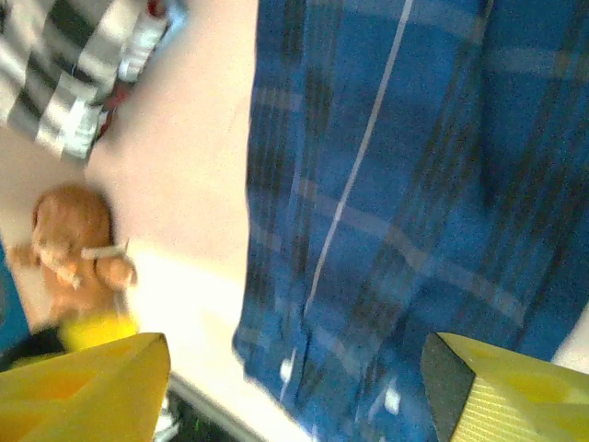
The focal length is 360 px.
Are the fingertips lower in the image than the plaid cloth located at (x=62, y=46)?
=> Yes.
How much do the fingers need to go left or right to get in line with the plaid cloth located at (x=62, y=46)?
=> Left 21.1 centimeters.
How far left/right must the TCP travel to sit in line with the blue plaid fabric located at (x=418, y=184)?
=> Right 7.5 centimeters.
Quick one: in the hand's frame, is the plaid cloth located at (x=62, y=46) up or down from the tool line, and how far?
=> Up 6.8 centimeters.
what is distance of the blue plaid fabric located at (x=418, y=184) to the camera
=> 22.5 centimeters.
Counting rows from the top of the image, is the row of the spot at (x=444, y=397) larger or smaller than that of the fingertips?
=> Larger.
